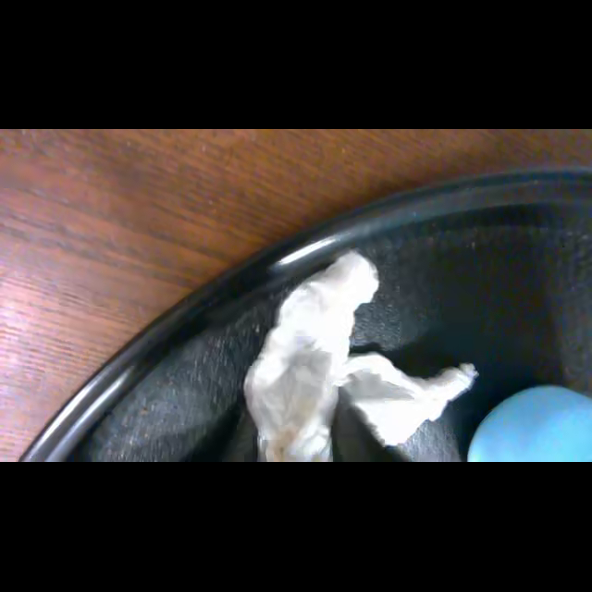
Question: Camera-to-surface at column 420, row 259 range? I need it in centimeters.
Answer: 10.3cm.

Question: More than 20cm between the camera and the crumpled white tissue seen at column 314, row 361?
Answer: Nope.

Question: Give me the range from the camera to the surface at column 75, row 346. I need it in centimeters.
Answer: 9.1cm.

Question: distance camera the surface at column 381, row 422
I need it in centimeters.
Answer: 9.7cm.

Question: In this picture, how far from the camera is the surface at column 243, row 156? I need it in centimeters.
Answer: 8.6cm.

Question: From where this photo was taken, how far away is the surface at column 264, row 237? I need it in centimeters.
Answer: 9.3cm.

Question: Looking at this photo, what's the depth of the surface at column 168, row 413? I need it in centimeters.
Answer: 9.9cm.

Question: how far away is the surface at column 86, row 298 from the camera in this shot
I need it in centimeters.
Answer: 8.8cm.

